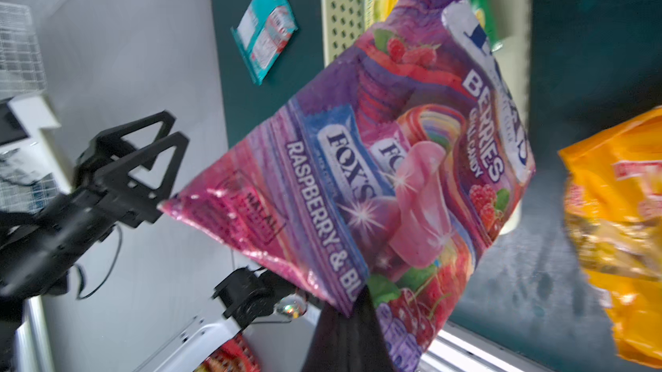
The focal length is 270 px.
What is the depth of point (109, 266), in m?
0.597
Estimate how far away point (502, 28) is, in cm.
27.1
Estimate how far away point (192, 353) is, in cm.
42.9
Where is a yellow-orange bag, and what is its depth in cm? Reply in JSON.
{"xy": [639, 199], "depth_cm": 18.5}
